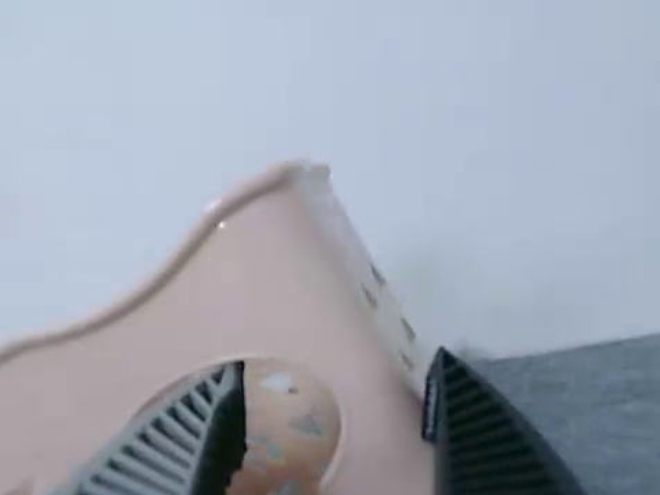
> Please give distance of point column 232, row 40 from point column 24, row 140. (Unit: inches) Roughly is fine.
About 6in, straight-line.
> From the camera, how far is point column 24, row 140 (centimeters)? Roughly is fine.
Roughly 38cm from the viewpoint.
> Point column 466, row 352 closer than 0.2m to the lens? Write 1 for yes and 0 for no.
0
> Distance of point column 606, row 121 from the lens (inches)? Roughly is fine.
Estimated at 14in.
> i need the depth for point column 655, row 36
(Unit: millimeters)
Somewhere near 326mm.
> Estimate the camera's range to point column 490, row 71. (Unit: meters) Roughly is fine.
The camera is 0.34m from point column 490, row 71.
